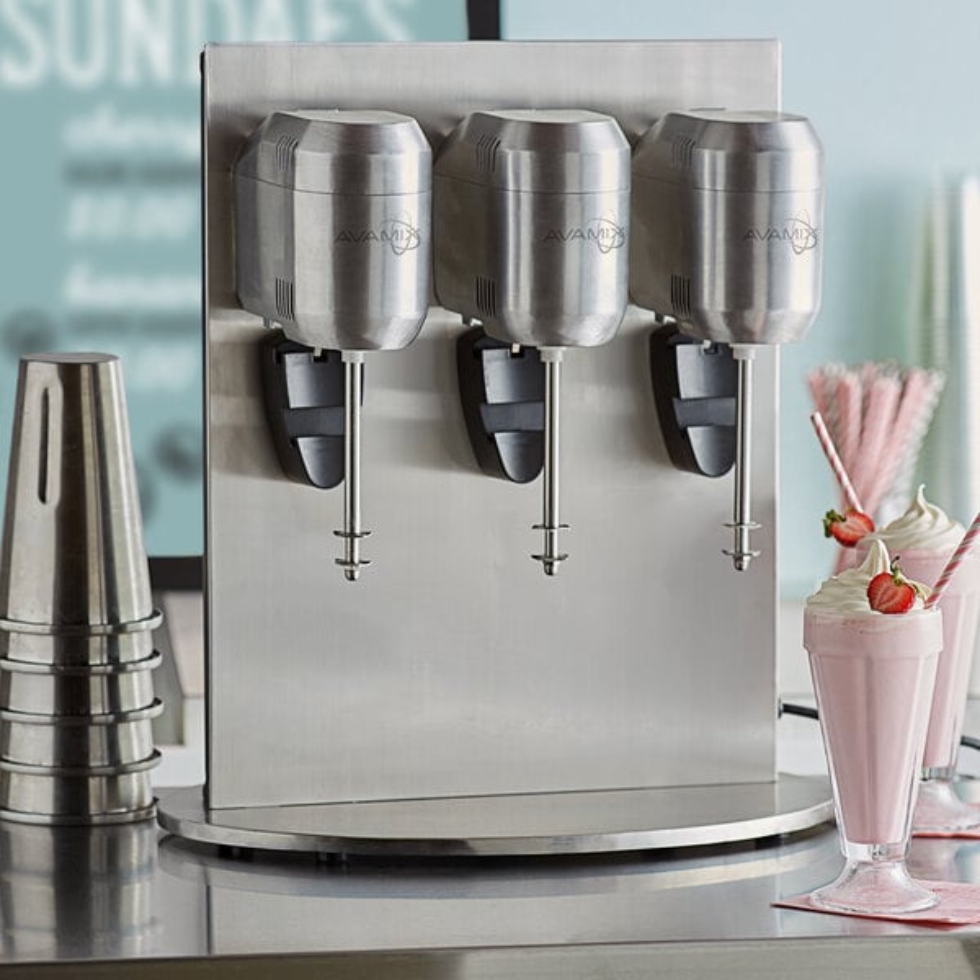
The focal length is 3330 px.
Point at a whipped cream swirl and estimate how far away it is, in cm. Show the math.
Position in the image: (856, 585)
Endpoints: (807, 606), (923, 585)
Apparent span = √((923 - 807)² + (606 - 585)²) = 118 px
Actual span ≈ 6.9 cm
Distance = focal length × actual span / apparent span = 3330 × 6.9 / 118 = 194.7 cm
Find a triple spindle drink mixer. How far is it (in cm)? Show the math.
Position in the image: (467, 433)
Endpoints: (474, 851), (520, 48)
Apparent span = √((520 - 474)² + (851 - 48)²) = 804 px
Actual span ≈ 50.5 cm
Distance = focal length × actual span / apparent span = 3330 × 50.5 / 804 = 209.2 cm
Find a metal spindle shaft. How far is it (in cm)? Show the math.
Position in the image: (351, 466)
Endpoints: (351, 580), (353, 351)
Apparent span = √((353 - 351)² + (580 - 351)²) = 229 px
Actual span ≈ 13.9 cm
Distance = focal length × actual span / apparent span = 3330 × 13.9 / 229 = 202.1 cm
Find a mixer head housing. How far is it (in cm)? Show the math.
Position in the image: (335, 227)
Endpoints: (324, 111), (348, 350)
Apparent span = √((348 - 324)² + (350 - 111)²) = 240 px
Actual span ≈ 14.2 cm
Distance = focal length × actual span / apparent span = 3330 × 14.2 / 240 = 197.0 cm
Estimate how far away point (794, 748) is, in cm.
238.8
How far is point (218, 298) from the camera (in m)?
2.061
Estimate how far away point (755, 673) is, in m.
2.166
